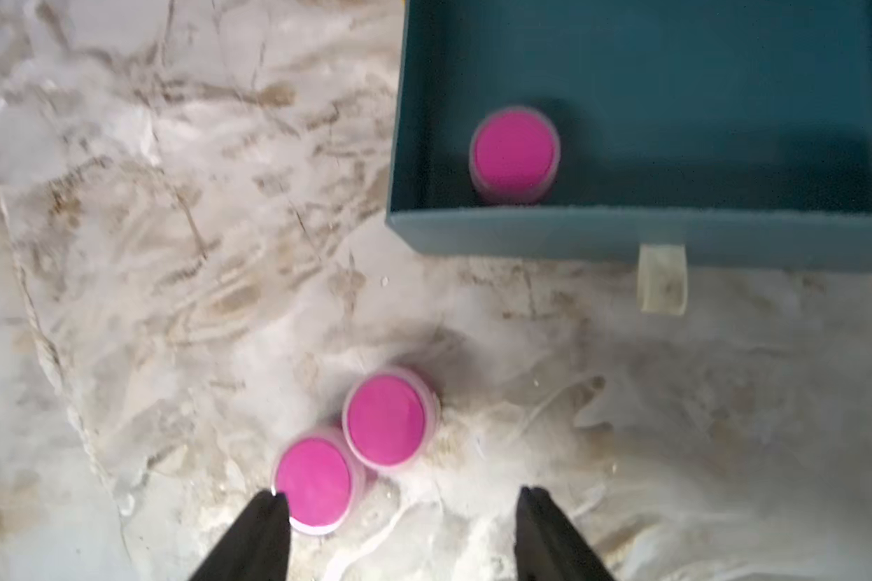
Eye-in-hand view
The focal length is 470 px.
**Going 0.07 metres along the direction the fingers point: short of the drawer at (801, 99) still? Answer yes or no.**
Yes

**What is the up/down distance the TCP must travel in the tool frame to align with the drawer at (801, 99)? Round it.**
Offset is 0.05 metres up.

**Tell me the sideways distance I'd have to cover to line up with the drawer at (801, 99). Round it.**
It comes to 0.16 metres right.

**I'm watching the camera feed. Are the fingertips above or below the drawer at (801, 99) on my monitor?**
In the image, the fingertips are below the drawer at (801, 99).

